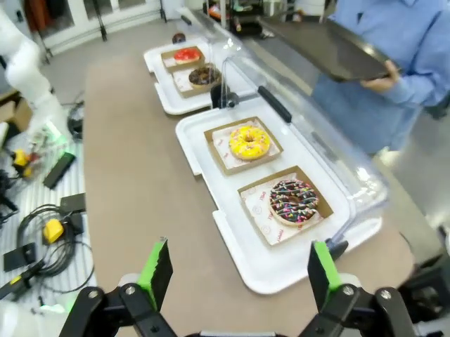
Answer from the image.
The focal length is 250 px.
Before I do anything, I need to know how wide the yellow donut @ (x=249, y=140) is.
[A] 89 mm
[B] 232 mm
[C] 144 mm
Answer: [A] 89 mm
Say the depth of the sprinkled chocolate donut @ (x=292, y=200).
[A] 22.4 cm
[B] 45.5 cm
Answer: [B] 45.5 cm
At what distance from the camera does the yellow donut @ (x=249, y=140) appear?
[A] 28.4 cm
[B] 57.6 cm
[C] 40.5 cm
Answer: [B] 57.6 cm
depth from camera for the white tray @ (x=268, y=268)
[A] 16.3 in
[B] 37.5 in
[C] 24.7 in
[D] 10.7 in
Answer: [A] 16.3 in
